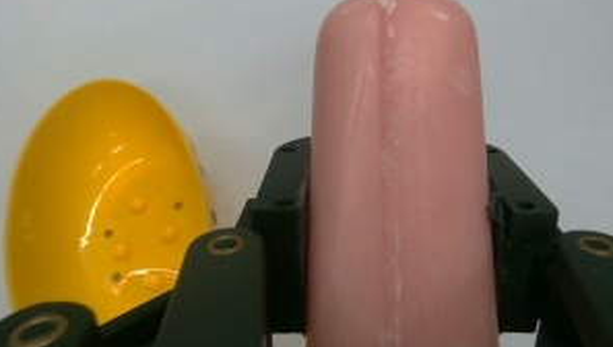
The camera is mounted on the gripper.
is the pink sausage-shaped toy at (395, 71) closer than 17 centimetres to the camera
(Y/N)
Y

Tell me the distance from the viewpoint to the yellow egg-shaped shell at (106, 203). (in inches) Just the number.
8.2

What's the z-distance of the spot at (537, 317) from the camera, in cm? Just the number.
7.8

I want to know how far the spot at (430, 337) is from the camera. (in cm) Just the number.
7.2

